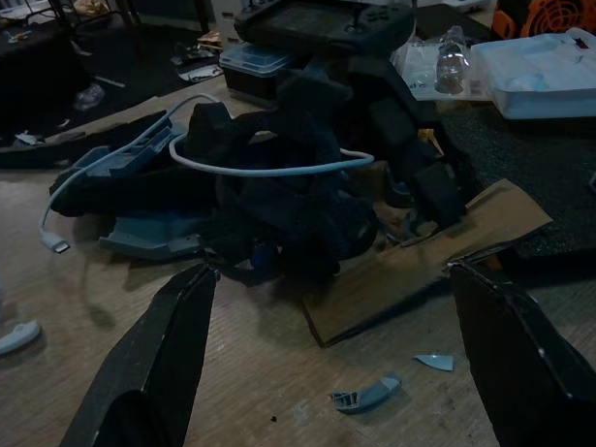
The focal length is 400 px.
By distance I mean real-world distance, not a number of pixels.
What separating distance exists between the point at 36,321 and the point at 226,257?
0.144 m

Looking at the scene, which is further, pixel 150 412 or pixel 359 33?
pixel 359 33

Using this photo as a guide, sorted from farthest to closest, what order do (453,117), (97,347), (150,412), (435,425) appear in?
(453,117) → (97,347) → (435,425) → (150,412)

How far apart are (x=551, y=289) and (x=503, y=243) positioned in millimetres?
45

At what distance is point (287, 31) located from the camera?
1.322ft

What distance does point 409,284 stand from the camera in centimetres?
22.2

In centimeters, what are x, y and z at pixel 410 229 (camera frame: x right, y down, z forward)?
(7.3, 0.4, 25.5)

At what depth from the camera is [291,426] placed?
18.9 cm

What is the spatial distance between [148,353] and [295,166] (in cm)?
15.1

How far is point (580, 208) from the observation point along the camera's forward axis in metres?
0.237

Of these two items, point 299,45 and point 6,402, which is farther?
point 299,45

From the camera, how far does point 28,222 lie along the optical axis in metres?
0.346

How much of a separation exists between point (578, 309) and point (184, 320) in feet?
0.725

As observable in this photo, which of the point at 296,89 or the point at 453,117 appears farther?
the point at 453,117

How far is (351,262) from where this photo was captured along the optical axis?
9.89 inches

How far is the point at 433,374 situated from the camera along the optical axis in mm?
196

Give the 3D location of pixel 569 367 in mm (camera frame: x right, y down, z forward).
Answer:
(46, 24, 66)

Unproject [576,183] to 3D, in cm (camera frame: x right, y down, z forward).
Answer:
(18.2, -2.6, 25.5)

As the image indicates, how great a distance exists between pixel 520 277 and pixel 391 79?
142 mm

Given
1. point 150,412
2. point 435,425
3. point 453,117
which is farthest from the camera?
point 453,117

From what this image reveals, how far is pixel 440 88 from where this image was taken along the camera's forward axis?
378 millimetres

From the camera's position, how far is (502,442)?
3.06 inches

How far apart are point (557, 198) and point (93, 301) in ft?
1.017
